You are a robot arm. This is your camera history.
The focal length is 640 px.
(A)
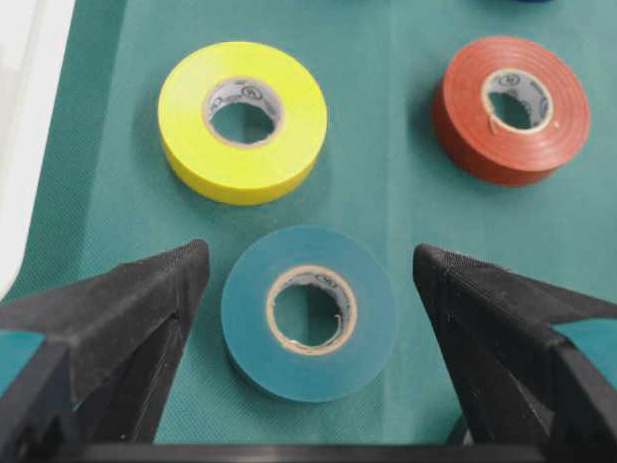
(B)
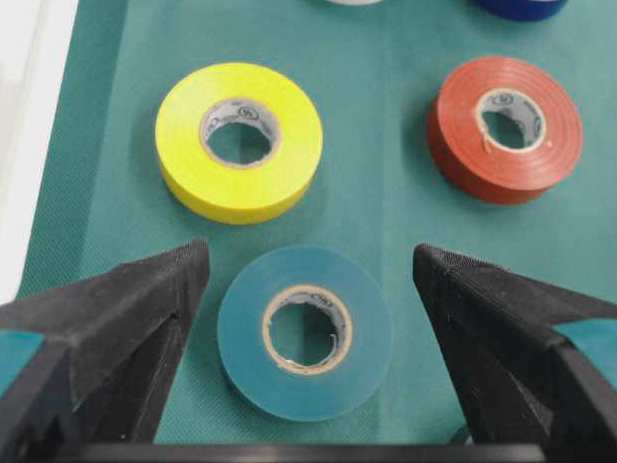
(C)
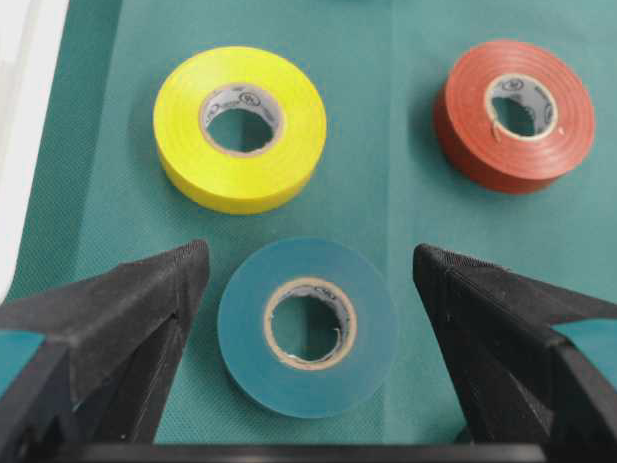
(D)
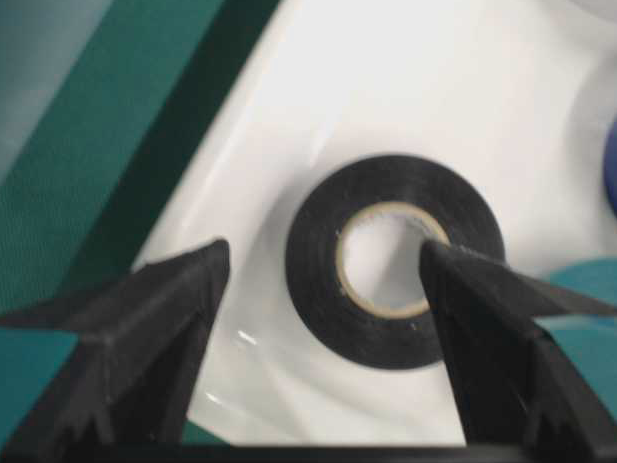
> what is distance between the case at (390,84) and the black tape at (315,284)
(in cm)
about 8.0 centimeters
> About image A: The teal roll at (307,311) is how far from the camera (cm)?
about 27.2 centimeters
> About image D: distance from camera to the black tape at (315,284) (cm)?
about 20.1 centimeters
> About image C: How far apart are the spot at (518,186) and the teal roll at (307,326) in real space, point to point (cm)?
about 11.9 centimeters
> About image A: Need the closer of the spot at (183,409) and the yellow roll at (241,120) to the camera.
the spot at (183,409)
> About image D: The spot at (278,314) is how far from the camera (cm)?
about 21.9 centimeters
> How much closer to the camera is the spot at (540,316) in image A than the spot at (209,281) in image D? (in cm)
4.8 centimeters
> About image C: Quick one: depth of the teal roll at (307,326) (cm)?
about 26.7 centimeters
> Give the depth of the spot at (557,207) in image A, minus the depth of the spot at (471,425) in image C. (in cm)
17.9 centimeters
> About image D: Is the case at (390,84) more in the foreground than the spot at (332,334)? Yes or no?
no
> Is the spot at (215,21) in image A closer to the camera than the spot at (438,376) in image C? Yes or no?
no
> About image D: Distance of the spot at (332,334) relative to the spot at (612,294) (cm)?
about 8.8 centimeters
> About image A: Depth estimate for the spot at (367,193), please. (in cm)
about 29.7 centimeters
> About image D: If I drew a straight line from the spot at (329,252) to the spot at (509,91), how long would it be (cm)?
about 8.9 centimeters
